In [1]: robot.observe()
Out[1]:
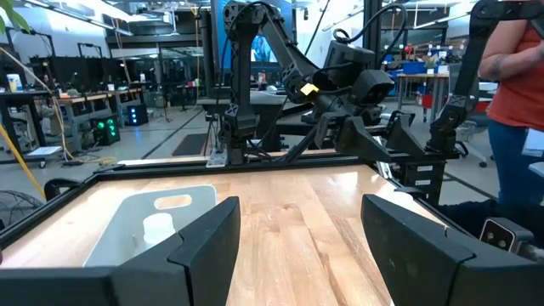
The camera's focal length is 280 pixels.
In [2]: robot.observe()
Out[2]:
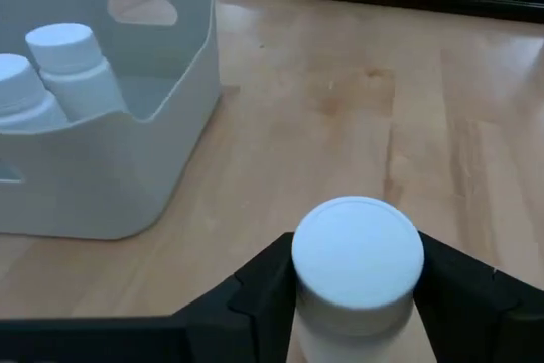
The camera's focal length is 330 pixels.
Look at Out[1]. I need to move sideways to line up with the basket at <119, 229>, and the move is 21.5 cm left.
